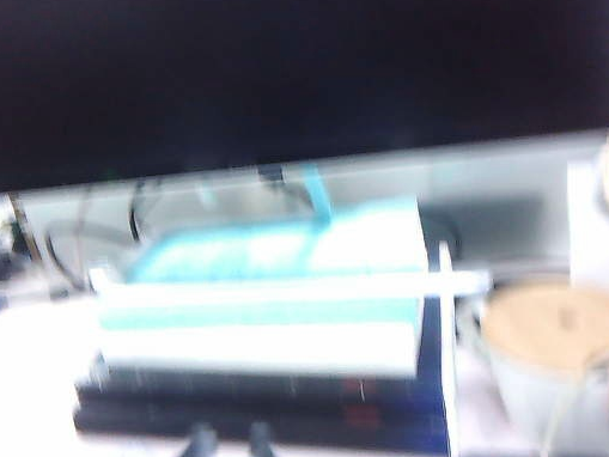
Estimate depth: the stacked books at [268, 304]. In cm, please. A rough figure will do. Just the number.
40
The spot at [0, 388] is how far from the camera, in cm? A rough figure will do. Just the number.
51
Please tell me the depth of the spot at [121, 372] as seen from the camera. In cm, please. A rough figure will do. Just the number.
43
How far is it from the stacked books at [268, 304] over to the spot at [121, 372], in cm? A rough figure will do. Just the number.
13
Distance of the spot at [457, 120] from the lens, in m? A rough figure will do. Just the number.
0.38
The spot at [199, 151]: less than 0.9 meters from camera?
yes
